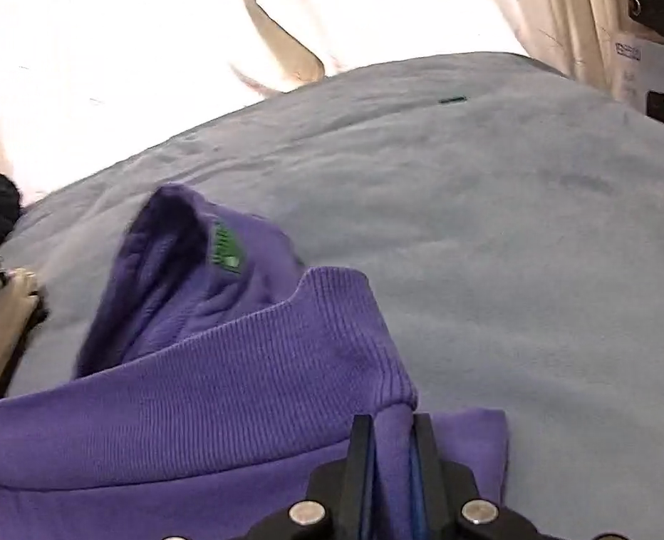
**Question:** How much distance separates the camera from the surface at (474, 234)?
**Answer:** Estimated at 36.8 centimeters.

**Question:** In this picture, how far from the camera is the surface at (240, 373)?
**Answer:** Depth: 15.3 centimeters.

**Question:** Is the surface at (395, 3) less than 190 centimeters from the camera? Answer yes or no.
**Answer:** Yes

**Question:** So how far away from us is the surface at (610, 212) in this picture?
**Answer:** Looks like 33.1 centimeters.

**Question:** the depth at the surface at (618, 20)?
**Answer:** 81.5 centimeters, roughly.

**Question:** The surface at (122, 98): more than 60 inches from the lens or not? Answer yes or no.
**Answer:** No

